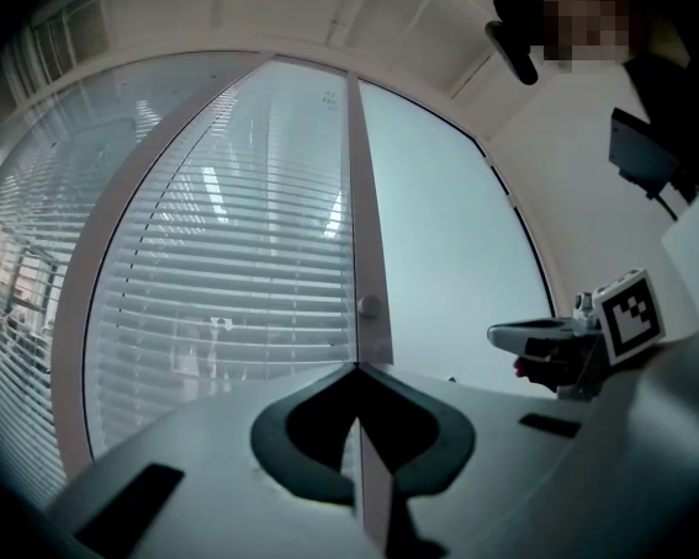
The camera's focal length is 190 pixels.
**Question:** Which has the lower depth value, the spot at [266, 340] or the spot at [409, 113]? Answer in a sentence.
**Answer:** The spot at [266, 340] is in front.

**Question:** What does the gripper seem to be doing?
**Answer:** Possibly approaching a glass door or window

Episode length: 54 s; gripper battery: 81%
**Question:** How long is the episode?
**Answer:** 54 s

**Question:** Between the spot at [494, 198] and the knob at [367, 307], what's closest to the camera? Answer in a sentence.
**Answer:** The knob at [367, 307] is closer to the camera.

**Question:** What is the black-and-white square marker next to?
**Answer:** A gripper finger on the right

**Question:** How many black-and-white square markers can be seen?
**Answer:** One

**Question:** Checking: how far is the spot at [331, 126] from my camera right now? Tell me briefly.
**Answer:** Estimated at 39.3 centimetres.

